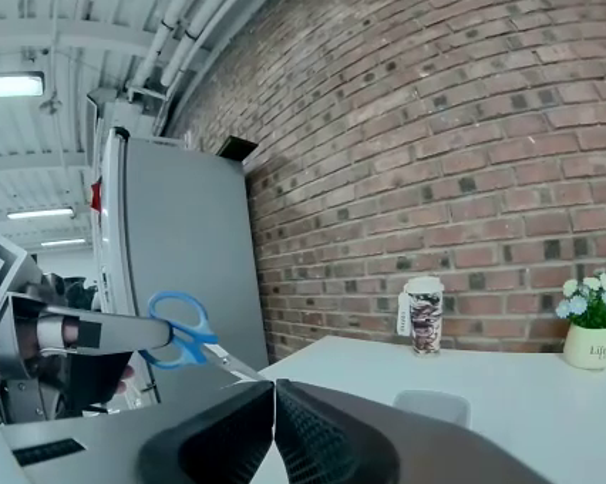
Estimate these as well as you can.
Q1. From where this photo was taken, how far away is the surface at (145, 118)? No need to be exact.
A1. approx. 1.60 m

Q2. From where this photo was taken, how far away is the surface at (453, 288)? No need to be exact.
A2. approx. 0.49 m

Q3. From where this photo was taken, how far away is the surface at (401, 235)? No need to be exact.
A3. approx. 0.58 m

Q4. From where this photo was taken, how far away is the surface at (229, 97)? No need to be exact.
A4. approx. 1.12 m

